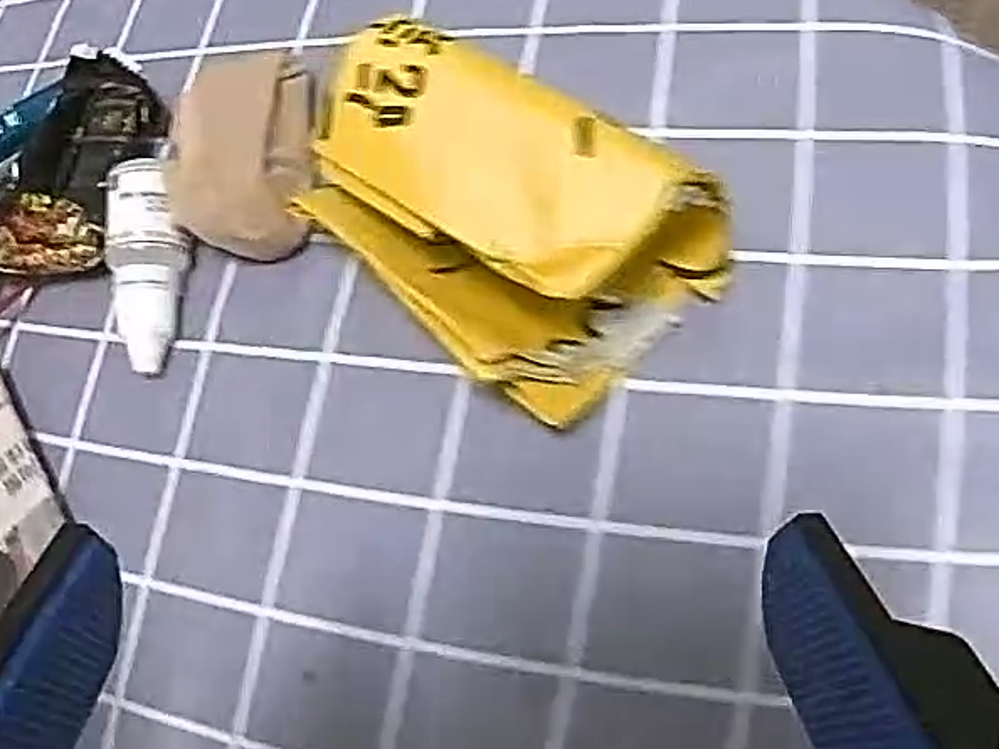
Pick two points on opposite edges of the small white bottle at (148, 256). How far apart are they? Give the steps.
Physical size ≈ 6.1 cm
Edges: (138, 156), (160, 374)
Size in pixels = √((160 - 138)² + (374 - 156)²) = 219 px
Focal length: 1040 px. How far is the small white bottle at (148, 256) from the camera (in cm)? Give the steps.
Depth = focal length × physical size / size in pixels = 1040 × 6.1 / 219 = 29.0 cm
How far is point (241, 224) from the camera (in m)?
0.271
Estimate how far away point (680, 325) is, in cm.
23.7
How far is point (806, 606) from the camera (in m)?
0.102
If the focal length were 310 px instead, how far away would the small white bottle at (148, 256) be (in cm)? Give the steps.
Depth = focal length × physical size / size in pixels = 310 × 6.1 / 219 = 8.6 cm
